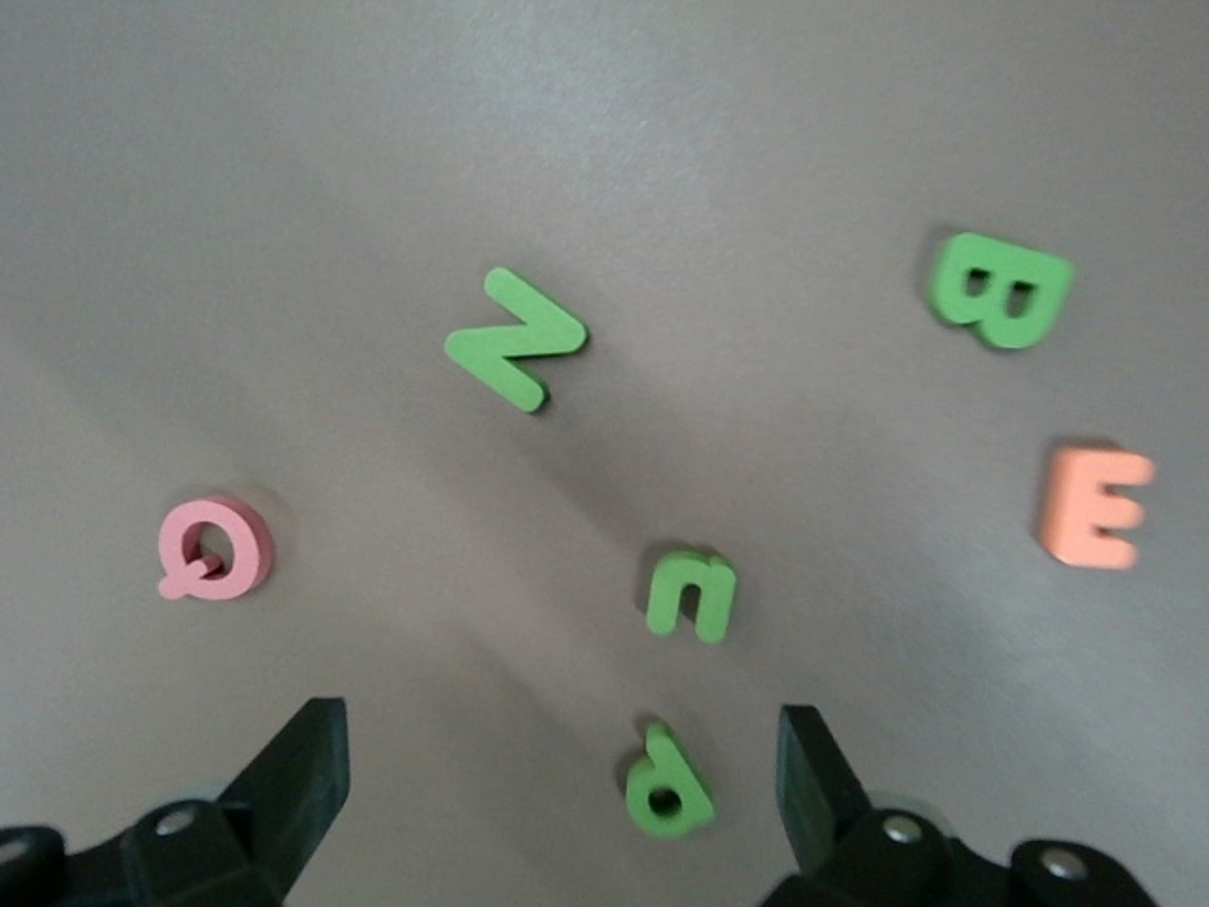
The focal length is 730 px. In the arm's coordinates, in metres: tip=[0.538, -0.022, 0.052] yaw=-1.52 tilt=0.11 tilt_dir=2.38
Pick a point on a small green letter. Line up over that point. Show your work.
Small green letter: at (1002, 288)
Spot straight below the gripper: (592, 632)
Gap right in the image ≈ 0.109 m
Gap up in the image ≈ 0.099 m
Image right, in the arm's axes = (cos(yaw), sin(yaw)) = (cos(-1.52), sin(-1.52)) = (0.051, -0.999)
Image up, in the arm's axes = (-sin(yaw), cos(yaw)) = (0.999, 0.051)
Move = gap right × image right + gap up × image up = 0.109 × (0.051, -0.999) + 0.099 × (0.999, 0.051) = (0.104, -0.104) m
Target = tip + move = (0.538, -0.022) + (0.104, -0.104) = (0.642, -0.126) m
Length of the move = √(0.104² + (-0.104)²) = 0.147 m
Lined up already (within 0.02 m)? 0.147 ≥ 0.02, so no
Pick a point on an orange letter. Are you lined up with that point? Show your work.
Orange letter: at (1085, 509)
Spot straight below the gripper: (592, 632)
Gap right in the image ≈ 0.135 m
Gap up in the image ≈ 0.040 m
Image right, in the arm's axes = (cos(yaw), sin(yaw)) = (cos(-1.52), sin(-1.52)) = (0.051, -0.999)
Image up, in the arm's axes = (-sin(yaw), cos(yaw)) = (0.999, 0.051)
Move = gap right × image right + gap up × image up = 0.135 × (0.051, -0.999) + 0.040 × (0.999, 0.051) = (0.047, -0.133) m
Target = tip + move = (0.538, -0.022) + (0.047, -0.133) = (0.585, -0.155) m
Length of the move = √(0.047² + (-0.133)²) = 0.141 m
Lined up (within 0.02 m)? 0.141 ≥ 0.02, so no
